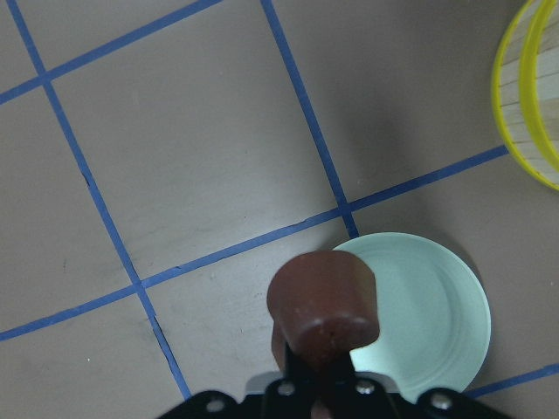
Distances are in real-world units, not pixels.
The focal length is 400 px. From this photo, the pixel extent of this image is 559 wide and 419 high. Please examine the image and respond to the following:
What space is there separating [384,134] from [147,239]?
0.272m

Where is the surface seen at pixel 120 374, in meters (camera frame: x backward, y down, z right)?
(-0.466, 0.192, -0.187)

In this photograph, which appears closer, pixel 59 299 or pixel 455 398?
pixel 455 398

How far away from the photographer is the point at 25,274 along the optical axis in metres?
0.455

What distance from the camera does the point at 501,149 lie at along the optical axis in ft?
1.289

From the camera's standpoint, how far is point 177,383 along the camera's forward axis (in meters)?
0.462

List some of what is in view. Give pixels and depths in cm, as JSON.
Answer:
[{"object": "bun", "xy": [324, 301], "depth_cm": 13.9}]

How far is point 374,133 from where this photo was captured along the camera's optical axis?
15.75 inches

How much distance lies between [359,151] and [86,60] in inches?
11.55

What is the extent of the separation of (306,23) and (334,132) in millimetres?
107

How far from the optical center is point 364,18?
15.12 inches

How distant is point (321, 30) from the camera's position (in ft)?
1.276

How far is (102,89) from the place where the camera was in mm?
415

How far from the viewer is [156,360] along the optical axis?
1.506ft

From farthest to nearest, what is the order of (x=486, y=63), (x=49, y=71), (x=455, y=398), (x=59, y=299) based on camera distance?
(x=59, y=299)
(x=49, y=71)
(x=486, y=63)
(x=455, y=398)

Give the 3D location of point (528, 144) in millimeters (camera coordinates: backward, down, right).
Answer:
(-353, -56, 215)

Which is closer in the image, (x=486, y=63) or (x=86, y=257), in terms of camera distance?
(x=486, y=63)

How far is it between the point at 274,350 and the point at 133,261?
325 mm
